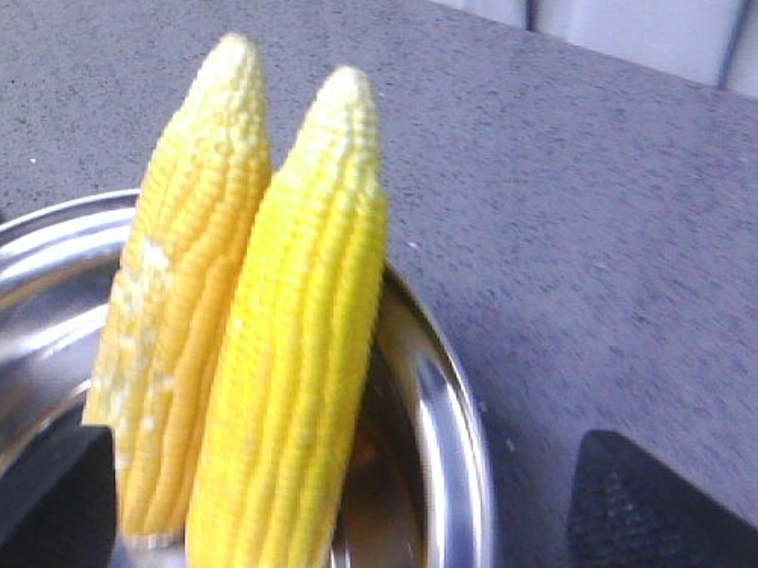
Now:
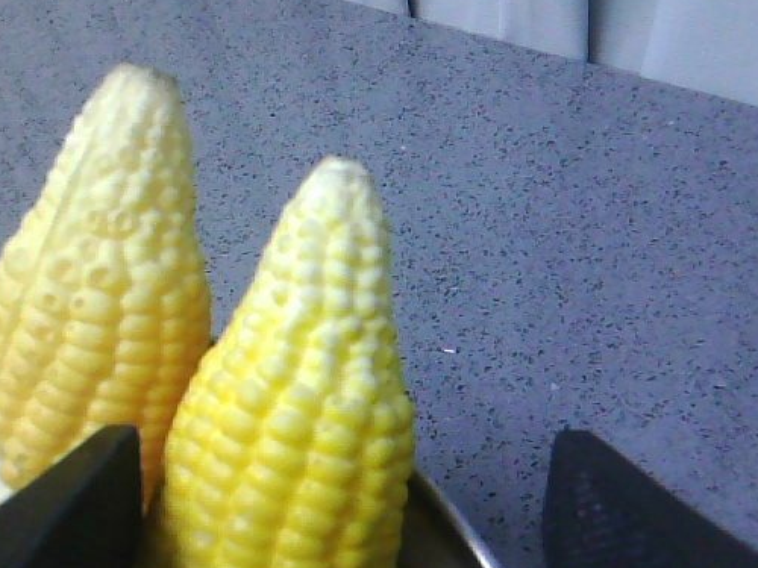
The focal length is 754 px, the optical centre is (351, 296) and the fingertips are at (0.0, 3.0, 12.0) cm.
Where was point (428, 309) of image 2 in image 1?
[398, 215]
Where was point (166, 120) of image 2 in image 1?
[253, 63]
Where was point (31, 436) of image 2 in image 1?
[181, 231]
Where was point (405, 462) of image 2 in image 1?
[382, 230]
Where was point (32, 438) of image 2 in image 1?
[181, 231]
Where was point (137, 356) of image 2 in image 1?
[235, 191]
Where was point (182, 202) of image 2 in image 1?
[259, 109]
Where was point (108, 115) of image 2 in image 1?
[224, 60]
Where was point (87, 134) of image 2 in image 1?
[212, 70]
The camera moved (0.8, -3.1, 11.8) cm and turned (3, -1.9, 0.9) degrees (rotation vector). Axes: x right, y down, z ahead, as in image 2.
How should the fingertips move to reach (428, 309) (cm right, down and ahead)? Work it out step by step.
Same point in image 1: (398, 215)
Lens distortion: small
Without the rotation = (398, 215) rotated by (-3, 1.9, -0.9) degrees = (422, 254)
Parallax in y = 254 − 309 = -55 px
Pixels from centre = 254 − 296 = -42 px
Depth = (focal length × move down − pixels from centre × move ahead) / parallax = (754 × (-3.1) − (-42) × 11.8) / (-55) = (-2337.4 − (-495.6)) / (-55) = -1841.8 / (-55) = 33.5 cm
Right of the camera = (x − centre x) × depth / focal length = (428 − 351) × 33.5 / 754 = 3.4 cm
Down from the camera = (y − centre y) × depth / focal length = (309 − 296) × 33.5 / 754 = 0.6 cm
Offset = (right, down, depth) − fingertips = (3.4, 0.6, 33.5) − (0.0, 3.0, 12.0) = (3.4, -2.4, 21.5) cm
Between the fingers? no
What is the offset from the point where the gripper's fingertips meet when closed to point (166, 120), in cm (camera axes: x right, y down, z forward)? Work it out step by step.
Same point in image 1: (253, 63)
Lens distortion: small
Without the rotation = (253, 63) rotated by (-3, 1.9, -0.9) degrees = (276, 108)
Parallax in x = 276 − 166 = 110 px
Pixels from centre = 276 − 351 = -75 px
Depth = (focal length × move right − pixels from centre × move ahead) / parallax = (754 × 0.8 − (-75) × 11.8) / 110 = (603.2 − (-885)) / 110 = 1488.2 / 110 = 13.5 cm
Right of the camera = (x − centre x) × depth / focal length = (166 − 351) × 13.5 / 754 = -3.3 cm
Down from the camera = (y − centre y) × depth / focal length = (120 − 296) × 13.5 / 754 = -3.2 cm
Offset = (right, down, depth) − fingertips = (-3.3, -3.2, 13.5) − (0.0, 3.0, 12.0) = (-3.3, -6.2, 1.5) cm
Between the fingers? no
